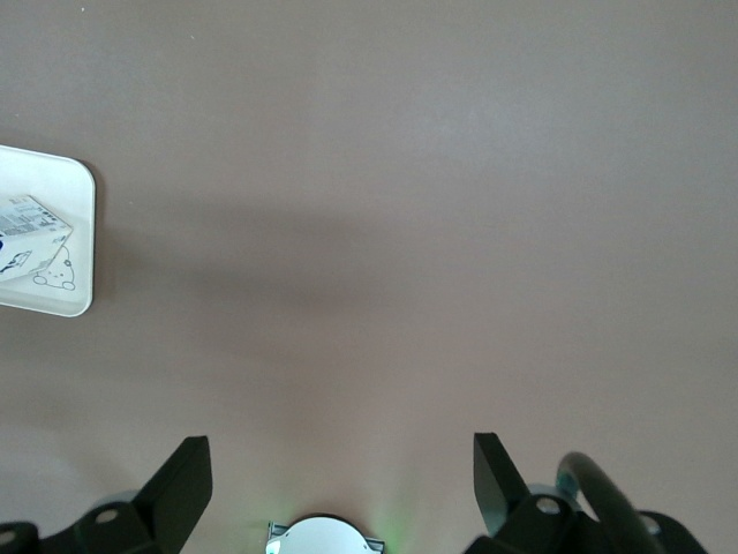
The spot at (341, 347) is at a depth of 61.9 centimetres.
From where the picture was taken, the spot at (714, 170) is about 53.7 centimetres away.
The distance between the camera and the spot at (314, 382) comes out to 63.4 centimetres.
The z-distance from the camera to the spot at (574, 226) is 56.2 centimetres.
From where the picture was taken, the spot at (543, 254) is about 57.3 centimetres away.
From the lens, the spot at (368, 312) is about 60.4 centimetres away.
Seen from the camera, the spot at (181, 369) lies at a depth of 64.1 centimetres.
